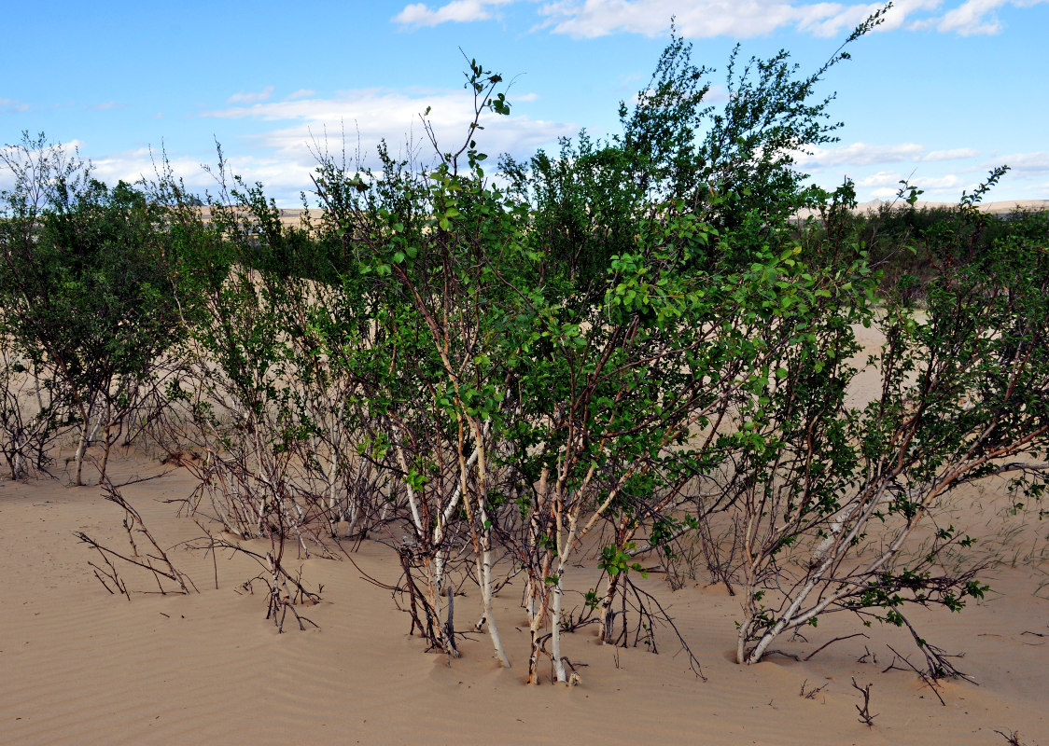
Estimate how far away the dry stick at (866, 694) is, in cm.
413.3
